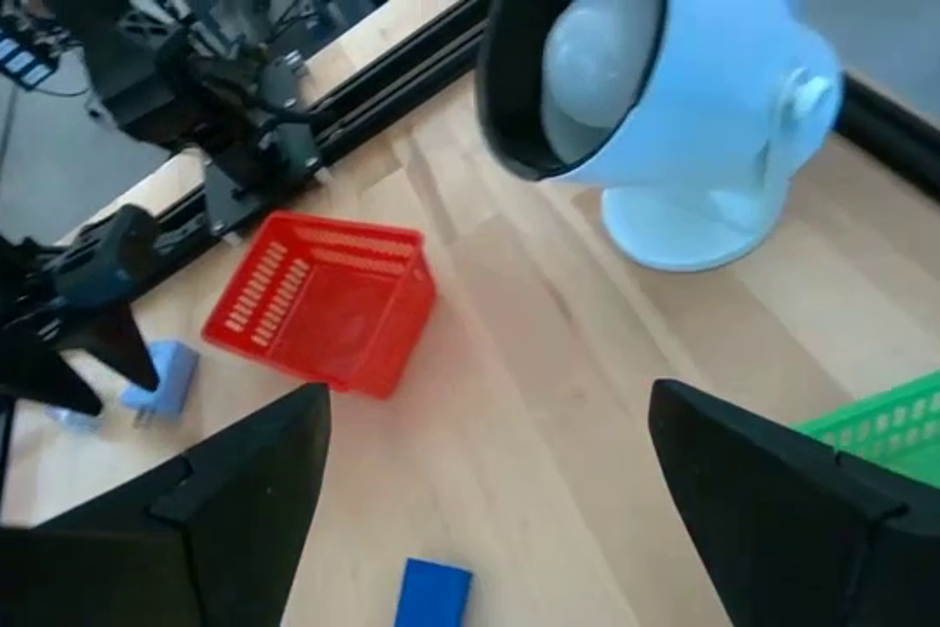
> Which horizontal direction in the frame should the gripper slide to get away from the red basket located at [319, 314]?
right
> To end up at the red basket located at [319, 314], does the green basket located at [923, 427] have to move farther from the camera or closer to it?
farther
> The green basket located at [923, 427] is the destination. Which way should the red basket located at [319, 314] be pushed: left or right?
right
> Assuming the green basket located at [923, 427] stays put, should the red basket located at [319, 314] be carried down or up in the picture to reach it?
down
